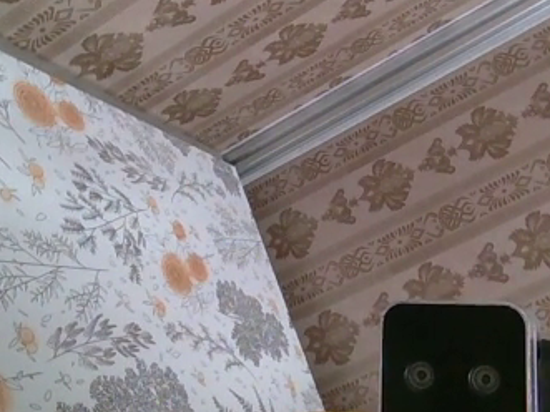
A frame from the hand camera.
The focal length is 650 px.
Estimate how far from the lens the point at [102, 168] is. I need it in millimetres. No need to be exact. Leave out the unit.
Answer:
550
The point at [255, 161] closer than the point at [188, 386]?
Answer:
nope
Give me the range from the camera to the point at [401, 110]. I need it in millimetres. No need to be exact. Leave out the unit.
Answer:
796
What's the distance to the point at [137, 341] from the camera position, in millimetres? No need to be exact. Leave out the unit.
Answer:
480
